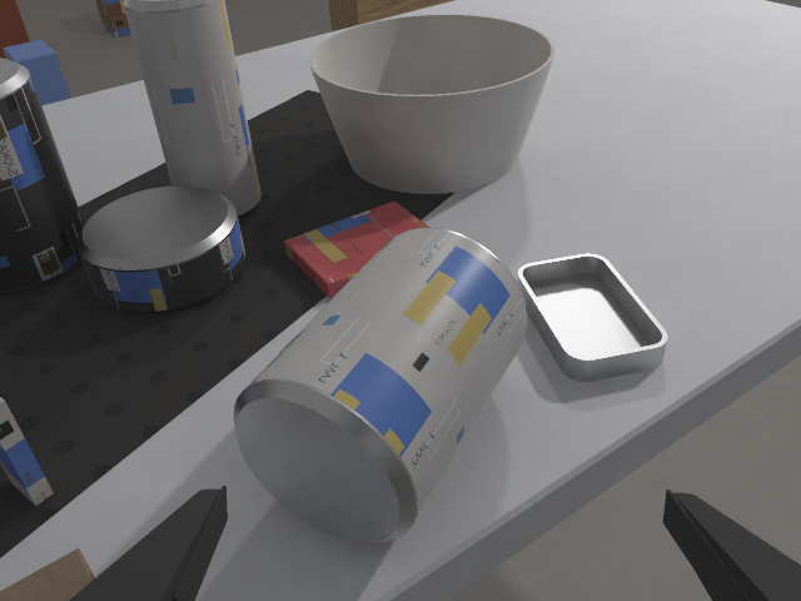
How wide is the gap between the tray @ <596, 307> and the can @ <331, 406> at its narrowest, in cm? 2.5 cm.
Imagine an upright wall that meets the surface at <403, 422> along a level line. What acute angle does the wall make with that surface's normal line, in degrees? 49 degrees.
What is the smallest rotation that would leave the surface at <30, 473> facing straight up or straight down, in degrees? 90 degrees.
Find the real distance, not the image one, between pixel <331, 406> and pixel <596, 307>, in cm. 18.9 cm.
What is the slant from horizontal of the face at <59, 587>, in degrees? 0 degrees.
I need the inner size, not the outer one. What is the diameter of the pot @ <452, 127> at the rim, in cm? 15.5 cm.
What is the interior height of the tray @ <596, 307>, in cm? 1.1 cm.
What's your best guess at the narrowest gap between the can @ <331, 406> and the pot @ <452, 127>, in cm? 13.0 cm.
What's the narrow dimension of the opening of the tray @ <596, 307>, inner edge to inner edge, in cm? 4.5 cm.
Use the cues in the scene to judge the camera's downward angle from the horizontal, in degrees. 37 degrees.
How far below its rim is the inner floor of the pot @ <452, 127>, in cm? 7.0 cm.
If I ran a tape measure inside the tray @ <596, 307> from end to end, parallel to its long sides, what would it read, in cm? 7.4 cm.
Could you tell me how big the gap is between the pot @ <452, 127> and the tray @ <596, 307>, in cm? 10.1 cm.
